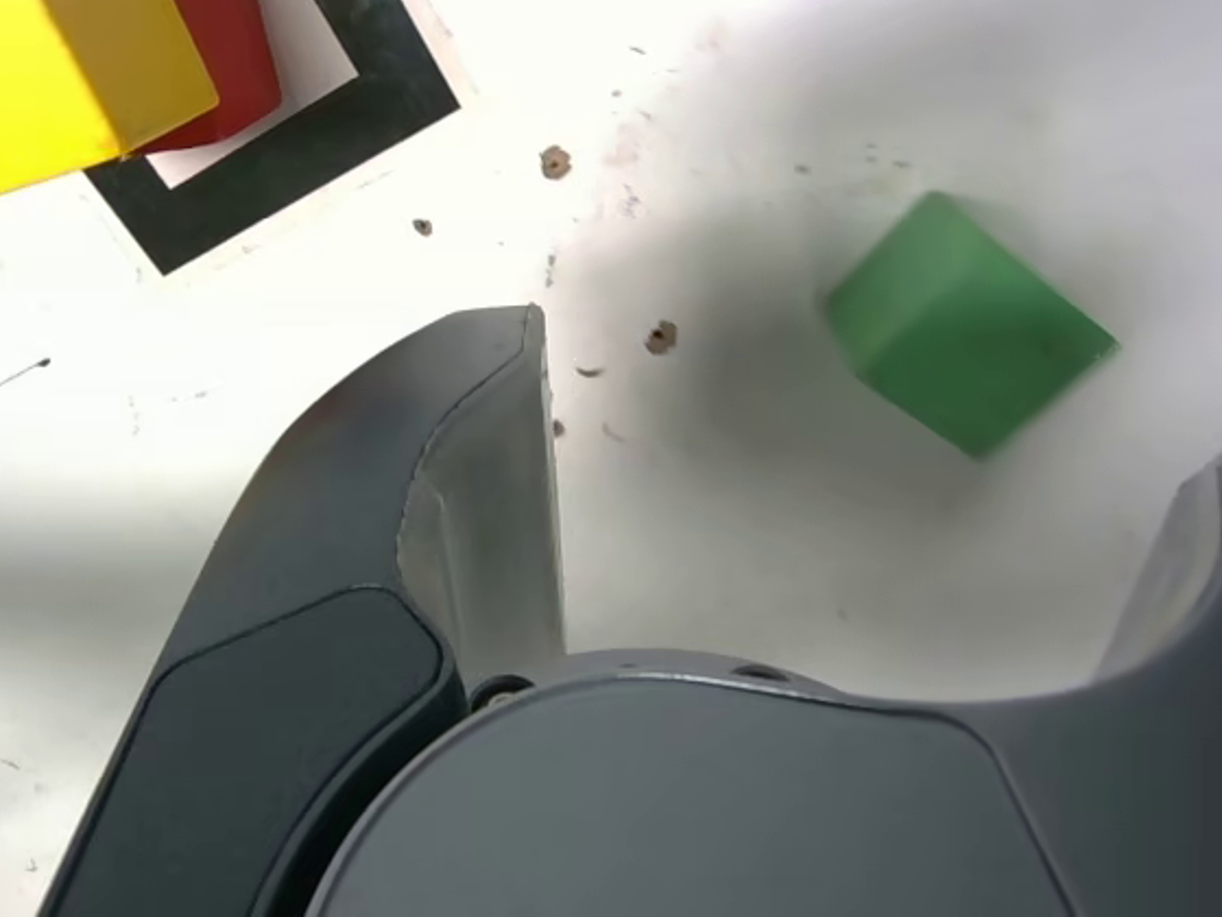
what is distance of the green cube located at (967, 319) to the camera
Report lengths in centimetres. It's roughly 18.4 cm from the lens.
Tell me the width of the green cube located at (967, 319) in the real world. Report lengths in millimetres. Somewhere near 55 mm.
